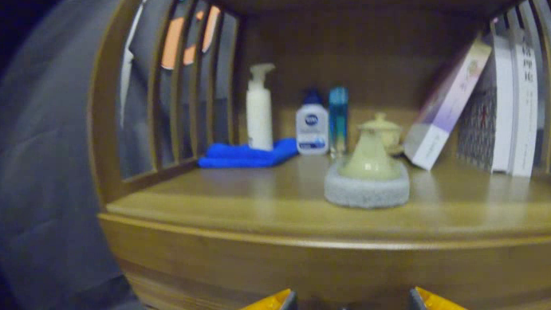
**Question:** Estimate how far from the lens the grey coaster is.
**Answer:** 18.0 centimeters

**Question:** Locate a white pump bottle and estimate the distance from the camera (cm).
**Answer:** [259, 107], 46.0 centimeters

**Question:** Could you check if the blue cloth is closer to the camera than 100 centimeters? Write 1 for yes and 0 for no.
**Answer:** 1

